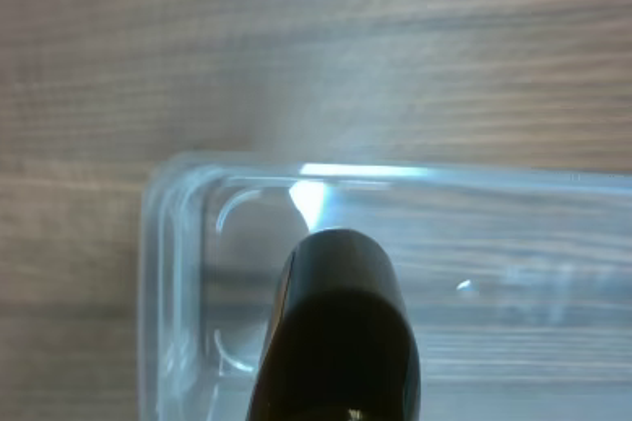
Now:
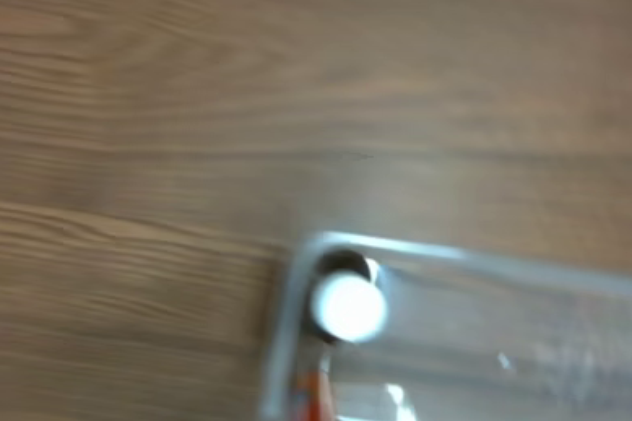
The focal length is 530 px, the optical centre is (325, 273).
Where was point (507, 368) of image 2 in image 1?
[468, 292]
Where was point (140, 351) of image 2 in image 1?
[13, 328]
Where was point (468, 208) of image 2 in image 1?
[404, 100]
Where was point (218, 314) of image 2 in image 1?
[102, 271]
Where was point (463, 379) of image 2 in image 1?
[416, 313]
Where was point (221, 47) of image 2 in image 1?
out of view
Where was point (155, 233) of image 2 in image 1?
out of view
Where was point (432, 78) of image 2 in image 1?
out of view
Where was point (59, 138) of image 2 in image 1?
out of view
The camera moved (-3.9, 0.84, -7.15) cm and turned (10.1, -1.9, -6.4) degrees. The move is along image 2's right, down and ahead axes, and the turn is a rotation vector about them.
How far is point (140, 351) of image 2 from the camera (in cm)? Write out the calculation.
Match in image 1: (13, 328)
Lens distortion: small
Without the rotation = (13, 328) rotated by (-10.1, 1.9, 6.4) degrees = (18, 388)
Parallax in x = 18 - 140 = -122 px
Pixels from centre = 18 - 325 = -307 px
Depth = (focal length * move right - pixels from centre * move ahead) / parallax = (530 * (-3.9) - (-307) * (-7.15)) / (-122) = (-2067 - 2195.05) / (-122) = -4262.05 / (-122) = 34.9 cm
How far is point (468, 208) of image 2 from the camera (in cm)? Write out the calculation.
Match in image 1: (404, 100)
Lens distortion: small
Without the rotation = (404, 100) rotated by (-10.1, 1.9, 6.4) degrees = (432, 208)
Parallax in x = 432 - 468 = -36 px
Pixels from centre = 432 - 325 = 107 px
Depth = (focal length * move right - pixels from centre * move ahead) / parallax = (530 * (-3.9) - 107 * (-7.15)) / (-36) = (-2067 - (-765.05)) / (-36) = -1301.95 / (-36) = 36.2 cm
